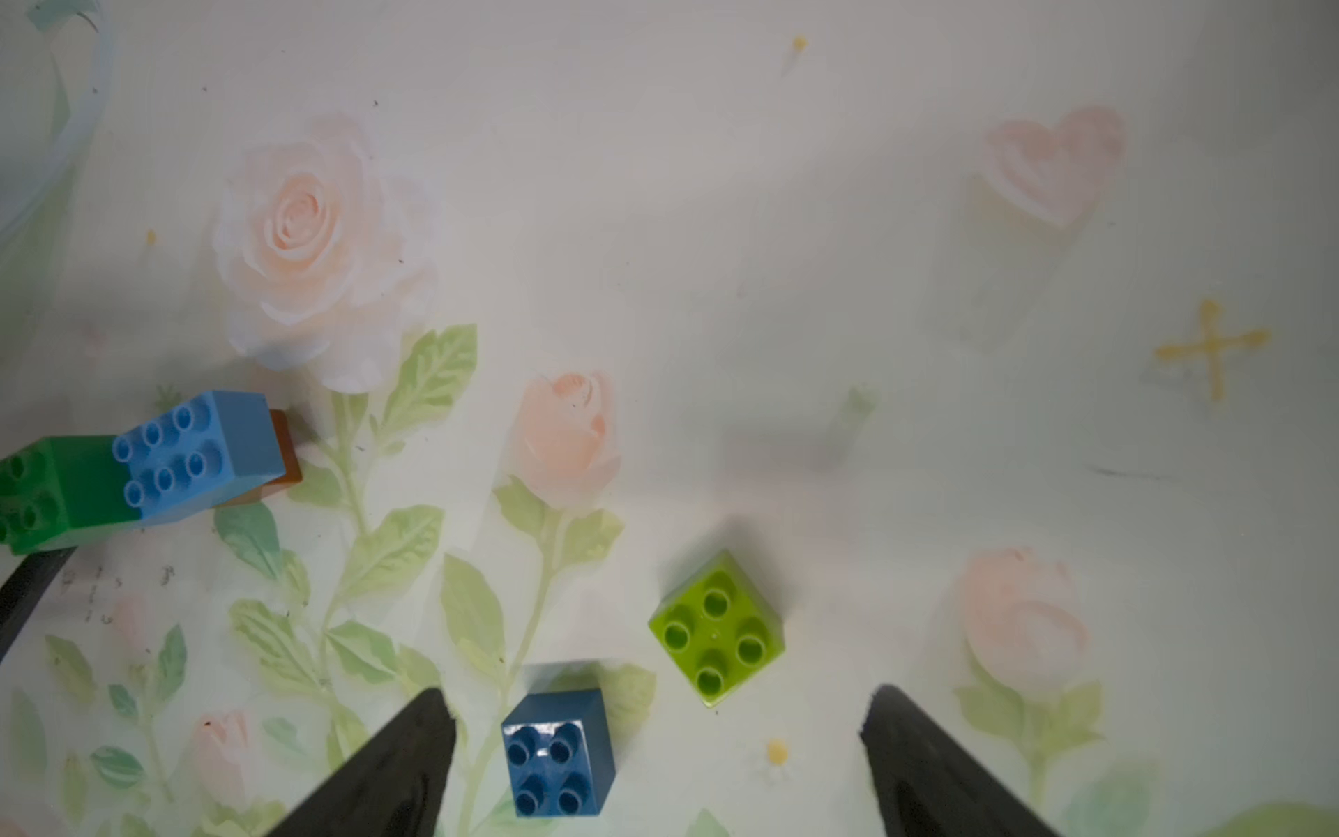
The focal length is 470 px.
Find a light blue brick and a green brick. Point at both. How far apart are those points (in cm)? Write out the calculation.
Light blue brick: at (202, 455), depth ≈ 17.0 cm
Green brick: at (713, 623), depth ≈ 15.3 cm
Offset in the image plane ≈ 19.0 cm
Depth offset = 17.0 - 15.3 = 1.7 cm
Distance = √(offset in the image plane² + depth offset²) = √(19.0² + 1.7²) = 19.1 cm
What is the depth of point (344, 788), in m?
0.07
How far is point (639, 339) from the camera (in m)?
0.18
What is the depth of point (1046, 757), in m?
0.15
